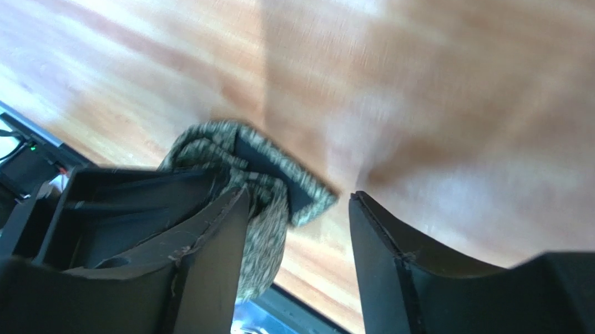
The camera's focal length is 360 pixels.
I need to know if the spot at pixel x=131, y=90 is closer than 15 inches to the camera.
Yes
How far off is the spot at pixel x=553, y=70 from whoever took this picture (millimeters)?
Close to 76 millimeters.
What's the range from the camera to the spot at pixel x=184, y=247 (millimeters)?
86 millimeters or so.
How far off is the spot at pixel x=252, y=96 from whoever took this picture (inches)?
It's 5.8 inches away.
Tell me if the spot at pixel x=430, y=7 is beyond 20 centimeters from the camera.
No
